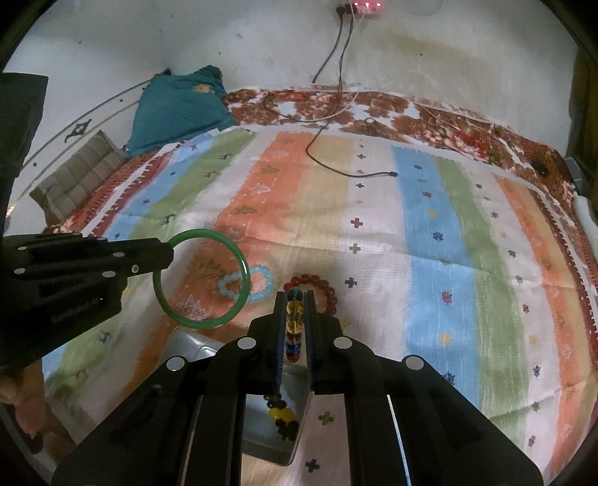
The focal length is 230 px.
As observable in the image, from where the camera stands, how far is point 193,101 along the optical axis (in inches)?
26.36

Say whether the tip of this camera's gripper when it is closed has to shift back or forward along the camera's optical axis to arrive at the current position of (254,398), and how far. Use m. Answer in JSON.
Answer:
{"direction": "forward", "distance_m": 0.072}

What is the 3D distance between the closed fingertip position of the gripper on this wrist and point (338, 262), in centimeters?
19.5

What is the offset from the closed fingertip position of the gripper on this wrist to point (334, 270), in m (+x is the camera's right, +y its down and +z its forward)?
(0.048, -0.001, 0.180)

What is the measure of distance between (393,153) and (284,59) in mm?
656

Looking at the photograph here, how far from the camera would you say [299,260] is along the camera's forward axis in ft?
1.063

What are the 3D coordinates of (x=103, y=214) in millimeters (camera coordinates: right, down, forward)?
(-496, -77, 426)

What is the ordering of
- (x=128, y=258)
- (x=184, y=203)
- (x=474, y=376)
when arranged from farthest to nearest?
1. (x=184, y=203)
2. (x=474, y=376)
3. (x=128, y=258)

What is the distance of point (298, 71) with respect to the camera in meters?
0.764

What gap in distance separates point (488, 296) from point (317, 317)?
32.6 centimetres

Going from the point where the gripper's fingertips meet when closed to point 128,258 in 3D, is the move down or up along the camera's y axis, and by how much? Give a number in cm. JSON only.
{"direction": "up", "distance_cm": 2.9}

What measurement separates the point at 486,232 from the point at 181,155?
0.771m

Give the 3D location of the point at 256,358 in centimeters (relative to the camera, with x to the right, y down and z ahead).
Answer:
(-1.5, 4.1, 7.4)

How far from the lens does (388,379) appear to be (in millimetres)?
66

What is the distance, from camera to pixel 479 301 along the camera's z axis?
252 mm

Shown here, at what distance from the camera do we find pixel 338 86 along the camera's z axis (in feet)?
2.537

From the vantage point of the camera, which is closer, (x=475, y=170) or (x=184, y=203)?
(x=184, y=203)

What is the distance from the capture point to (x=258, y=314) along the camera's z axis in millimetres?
271

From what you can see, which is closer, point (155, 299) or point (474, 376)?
point (474, 376)

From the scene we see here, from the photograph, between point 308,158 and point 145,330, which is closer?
point 145,330

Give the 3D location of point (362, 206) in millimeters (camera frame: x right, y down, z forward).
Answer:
(112, -66, 388)

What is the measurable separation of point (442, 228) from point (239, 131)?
599 millimetres

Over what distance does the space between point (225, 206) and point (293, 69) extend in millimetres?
767

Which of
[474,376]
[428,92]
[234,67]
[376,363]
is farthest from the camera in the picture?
[234,67]

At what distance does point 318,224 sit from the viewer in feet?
1.201

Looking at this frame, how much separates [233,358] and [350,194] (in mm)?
386

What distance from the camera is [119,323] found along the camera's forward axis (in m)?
0.247
